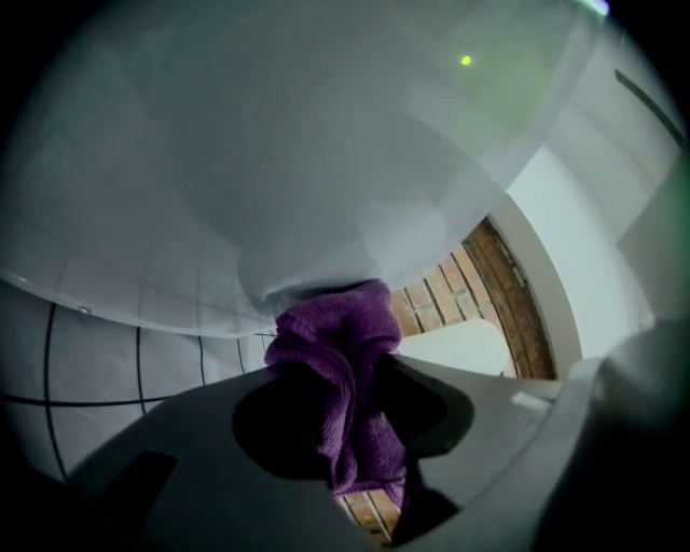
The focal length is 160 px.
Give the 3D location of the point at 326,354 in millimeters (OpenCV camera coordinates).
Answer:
(-11, 41, 80)

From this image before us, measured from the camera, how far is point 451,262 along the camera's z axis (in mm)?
403

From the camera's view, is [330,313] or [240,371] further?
[240,371]

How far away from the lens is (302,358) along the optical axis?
0.077m

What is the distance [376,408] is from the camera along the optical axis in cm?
8.0

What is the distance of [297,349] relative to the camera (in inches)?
3.12

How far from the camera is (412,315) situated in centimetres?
35.7

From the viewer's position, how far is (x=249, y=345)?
21.7cm

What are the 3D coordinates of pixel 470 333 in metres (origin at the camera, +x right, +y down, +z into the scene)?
(0.190, 0.090, 0.211)

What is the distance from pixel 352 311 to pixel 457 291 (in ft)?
1.310

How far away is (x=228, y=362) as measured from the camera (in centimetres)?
15.8

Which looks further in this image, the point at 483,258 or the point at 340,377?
the point at 483,258

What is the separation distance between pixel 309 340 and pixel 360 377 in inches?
1.43

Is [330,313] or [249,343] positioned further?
[249,343]

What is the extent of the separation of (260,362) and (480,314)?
19.64 inches

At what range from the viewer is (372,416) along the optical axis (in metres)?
0.078

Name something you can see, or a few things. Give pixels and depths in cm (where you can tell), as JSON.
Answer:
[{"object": "purple cloth", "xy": [343, 404], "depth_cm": 7.6}, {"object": "white microwave wall", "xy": [303, 163]}]
